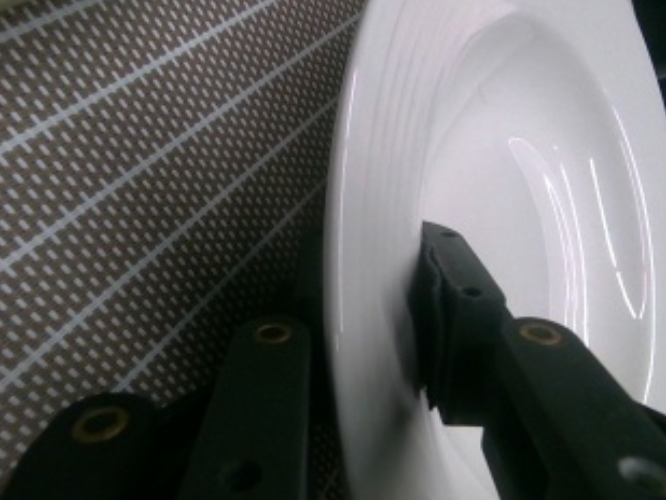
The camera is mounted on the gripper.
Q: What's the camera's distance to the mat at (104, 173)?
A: 8 centimetres
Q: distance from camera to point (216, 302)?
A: 9 centimetres
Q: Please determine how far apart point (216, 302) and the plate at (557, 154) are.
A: 14 centimetres
